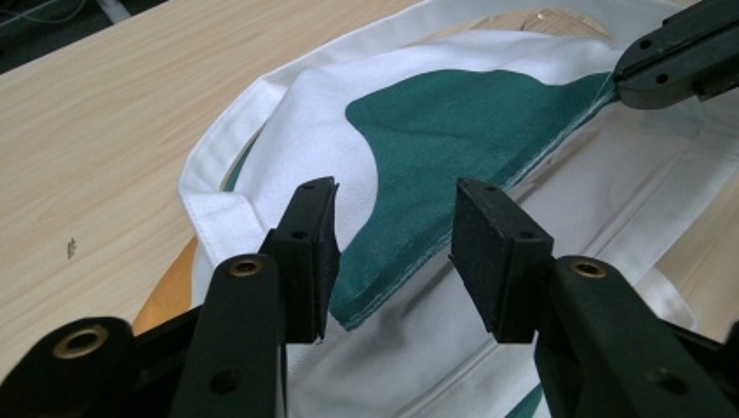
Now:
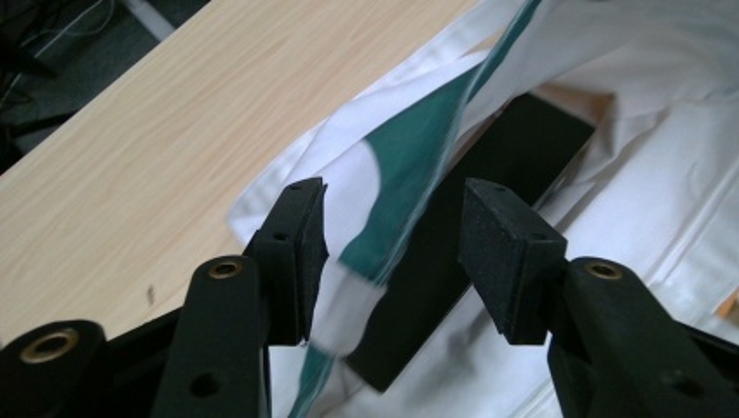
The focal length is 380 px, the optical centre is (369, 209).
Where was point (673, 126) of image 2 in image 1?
[596, 147]
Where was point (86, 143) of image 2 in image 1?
[30, 92]
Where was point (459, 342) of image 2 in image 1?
[393, 315]
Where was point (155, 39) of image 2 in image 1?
hidden
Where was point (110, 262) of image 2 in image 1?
[30, 210]
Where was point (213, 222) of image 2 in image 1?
[158, 183]
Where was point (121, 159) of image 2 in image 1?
[68, 112]
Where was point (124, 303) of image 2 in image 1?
[36, 254]
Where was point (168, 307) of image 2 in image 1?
[88, 262]
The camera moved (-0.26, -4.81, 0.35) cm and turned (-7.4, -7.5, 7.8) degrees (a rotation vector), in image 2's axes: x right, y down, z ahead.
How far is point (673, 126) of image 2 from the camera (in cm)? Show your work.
Same point in image 1: (596, 147)
Lens distortion: small
Corrected for the turn = (596, 147) rotated by (7.4, 7.5, -7.8) degrees = (664, 48)
Disparity in y = 48 - 126 = -78 px
Pixels from centre = 48 - 209 = -161 px
Depth = (focal length * move down - pixels from centre * move ahead) / disparity = (380 * (-4.81) - (-161) * 0.35) / (-78) = (-1827.8 - (-56.35)) / (-78) = -1771.45 / (-78) = 22.7 cm
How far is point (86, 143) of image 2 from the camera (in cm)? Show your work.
Same point in image 1: (30, 92)
Lens distortion: small
Corrected for the turn = (30, 92) rotated by (7.4, 7.5, -7.8) degrees = (85, 93)
Disparity in y = 93 - 143 = -50 px
Pixels from centre = 93 - 209 = -116 px
Depth = (focal length * move down - pixels from centre * move ahead) / disparity = (380 * (-4.81) - (-116) * 0.35) / (-50) = (-1827.8 - (-40.6)) / (-50) = -1787.2 / (-50) = 35.7 cm
